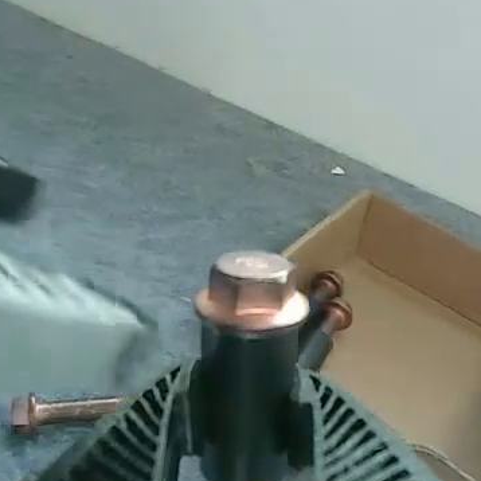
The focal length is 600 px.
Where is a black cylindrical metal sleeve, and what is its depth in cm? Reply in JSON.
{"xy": [246, 370], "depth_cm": 11.1}
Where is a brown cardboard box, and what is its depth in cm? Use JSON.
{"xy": [461, 350], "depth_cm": 36.6}
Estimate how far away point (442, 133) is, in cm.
48.4
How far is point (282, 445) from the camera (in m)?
0.120
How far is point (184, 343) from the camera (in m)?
0.329
